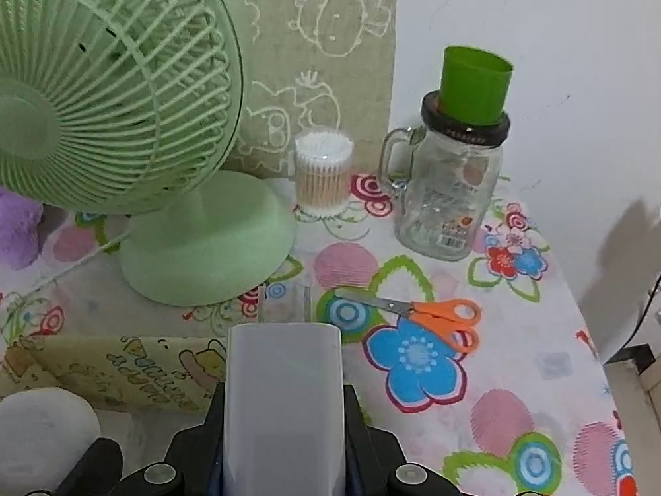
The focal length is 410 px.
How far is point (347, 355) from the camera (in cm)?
30.8
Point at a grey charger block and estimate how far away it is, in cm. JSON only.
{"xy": [284, 437], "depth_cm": 8.4}
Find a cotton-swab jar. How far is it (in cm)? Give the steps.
Pixel: (322, 171)
Endpoints: (294, 173), (350, 173)
Span in the image = 350 − 294 = 56 px
Real span ≈ 5.2 cm
Distance = focal length × real span / span in the image = 410 × 5.2 / 56 = 38.1 cm
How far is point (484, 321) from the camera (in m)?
0.318
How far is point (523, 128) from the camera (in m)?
0.400
